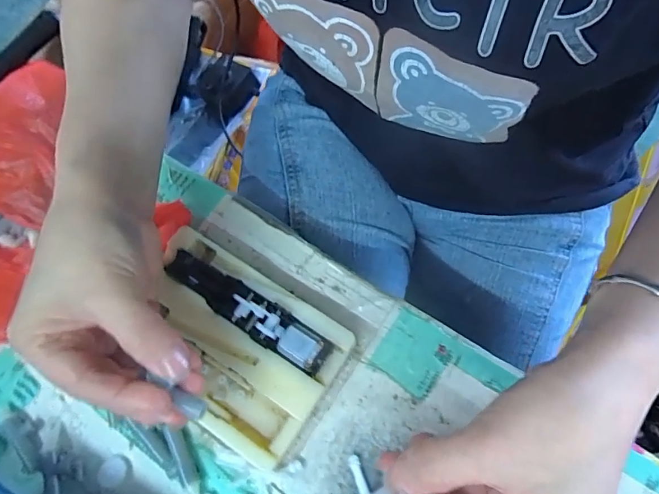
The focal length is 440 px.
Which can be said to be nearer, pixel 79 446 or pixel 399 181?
pixel 79 446

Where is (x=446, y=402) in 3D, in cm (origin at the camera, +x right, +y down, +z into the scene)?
(7.0, 9.2, 25.2)

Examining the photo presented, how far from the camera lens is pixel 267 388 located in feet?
0.827

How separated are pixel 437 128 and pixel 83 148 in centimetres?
19.7

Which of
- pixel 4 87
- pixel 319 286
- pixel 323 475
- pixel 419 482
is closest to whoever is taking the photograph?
pixel 419 482

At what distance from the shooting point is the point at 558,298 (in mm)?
376

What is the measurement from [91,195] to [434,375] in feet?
0.682

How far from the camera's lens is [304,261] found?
0.982ft

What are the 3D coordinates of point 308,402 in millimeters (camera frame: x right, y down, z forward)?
(-11, 88, 247)

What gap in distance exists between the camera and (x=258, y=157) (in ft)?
1.312

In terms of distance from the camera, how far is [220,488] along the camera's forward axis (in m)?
0.253

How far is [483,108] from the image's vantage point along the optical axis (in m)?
0.228

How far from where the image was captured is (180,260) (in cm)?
28.8

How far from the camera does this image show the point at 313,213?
1.134 ft

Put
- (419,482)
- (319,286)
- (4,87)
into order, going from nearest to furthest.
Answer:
(419,482)
(319,286)
(4,87)

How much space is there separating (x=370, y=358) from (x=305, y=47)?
0.617 ft

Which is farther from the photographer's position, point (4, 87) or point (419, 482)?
point (4, 87)

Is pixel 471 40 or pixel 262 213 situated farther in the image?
pixel 262 213

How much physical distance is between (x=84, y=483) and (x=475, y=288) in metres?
0.312

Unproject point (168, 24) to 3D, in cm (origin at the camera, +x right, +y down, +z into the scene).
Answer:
(-11.1, -15.5, 32.2)

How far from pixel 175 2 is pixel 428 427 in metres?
0.338

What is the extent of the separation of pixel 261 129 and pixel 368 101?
0.164 meters

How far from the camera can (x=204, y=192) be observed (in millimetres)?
330
